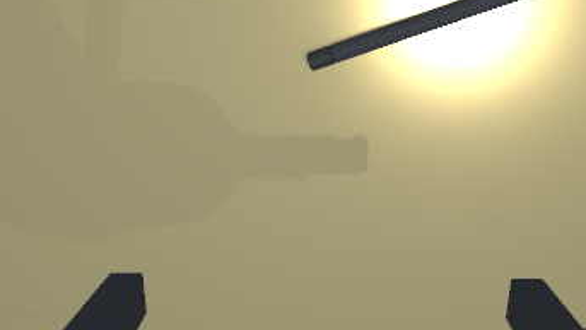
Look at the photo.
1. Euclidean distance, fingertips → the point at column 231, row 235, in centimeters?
14.4
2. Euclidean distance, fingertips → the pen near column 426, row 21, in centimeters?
14.1
